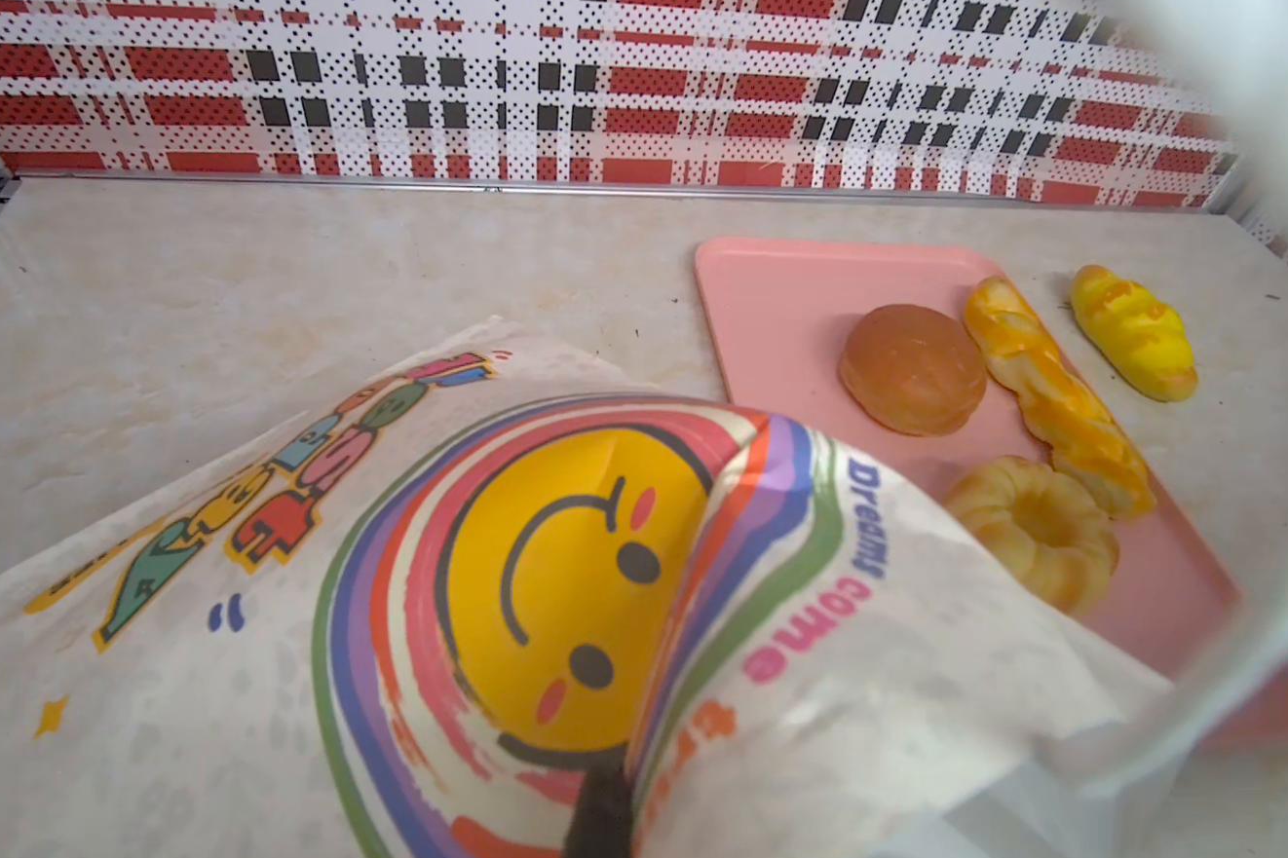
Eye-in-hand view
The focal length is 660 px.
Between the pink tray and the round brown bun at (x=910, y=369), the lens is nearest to the round brown bun.
